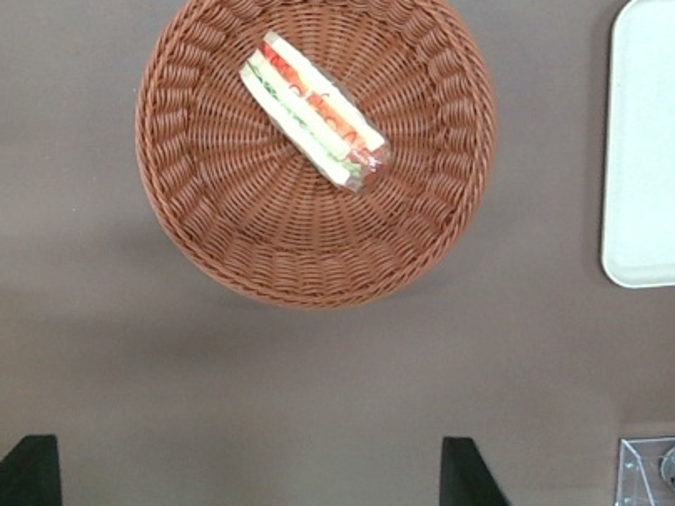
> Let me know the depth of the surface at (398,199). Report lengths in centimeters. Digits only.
58.6
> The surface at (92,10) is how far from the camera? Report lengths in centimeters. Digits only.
53.9
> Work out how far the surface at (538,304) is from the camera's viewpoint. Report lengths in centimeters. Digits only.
63.5
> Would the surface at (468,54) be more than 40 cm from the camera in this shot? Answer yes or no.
Yes
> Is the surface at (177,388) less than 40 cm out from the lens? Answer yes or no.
No
